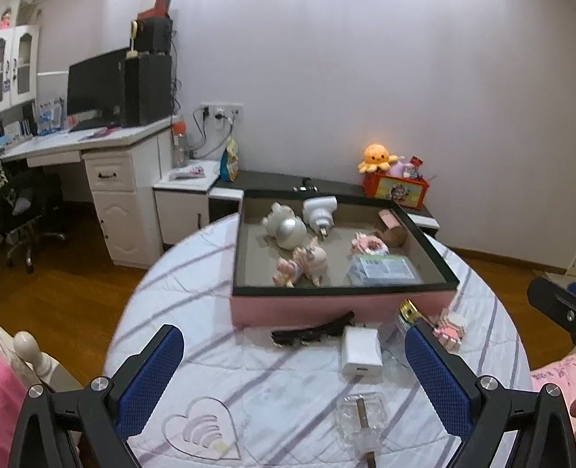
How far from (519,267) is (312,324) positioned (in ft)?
8.399

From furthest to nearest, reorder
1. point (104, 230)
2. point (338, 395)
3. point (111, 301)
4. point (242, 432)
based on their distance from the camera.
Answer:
point (104, 230)
point (111, 301)
point (338, 395)
point (242, 432)

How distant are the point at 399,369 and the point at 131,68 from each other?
1434 mm

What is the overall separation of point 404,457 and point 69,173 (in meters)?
2.445

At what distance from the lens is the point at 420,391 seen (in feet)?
0.715

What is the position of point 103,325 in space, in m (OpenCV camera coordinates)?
(-0.860, 0.409, 0.969)

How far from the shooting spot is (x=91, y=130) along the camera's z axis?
1116 millimetres

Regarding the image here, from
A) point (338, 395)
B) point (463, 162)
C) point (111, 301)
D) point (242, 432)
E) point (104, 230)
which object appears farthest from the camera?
point (463, 162)

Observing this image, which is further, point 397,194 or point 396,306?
point 397,194

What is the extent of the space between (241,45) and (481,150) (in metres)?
1.564

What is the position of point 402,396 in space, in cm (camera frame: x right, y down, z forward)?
(11.6, 16.2, 21.4)

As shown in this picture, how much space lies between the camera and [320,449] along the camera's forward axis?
0.549ft

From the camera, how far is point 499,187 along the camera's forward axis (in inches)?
56.59

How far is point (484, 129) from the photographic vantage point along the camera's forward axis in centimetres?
125.6

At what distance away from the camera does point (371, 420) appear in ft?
0.633

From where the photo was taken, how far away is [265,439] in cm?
17.3

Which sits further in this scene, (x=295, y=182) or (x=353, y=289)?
(x=295, y=182)

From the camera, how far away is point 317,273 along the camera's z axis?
337 mm

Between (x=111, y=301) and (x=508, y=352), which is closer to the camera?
(x=508, y=352)

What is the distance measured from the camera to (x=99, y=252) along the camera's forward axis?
1.371 metres

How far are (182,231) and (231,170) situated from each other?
1.355ft

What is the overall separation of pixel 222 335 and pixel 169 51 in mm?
1506

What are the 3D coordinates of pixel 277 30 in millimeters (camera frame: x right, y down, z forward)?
(-58, -1072, 1105)
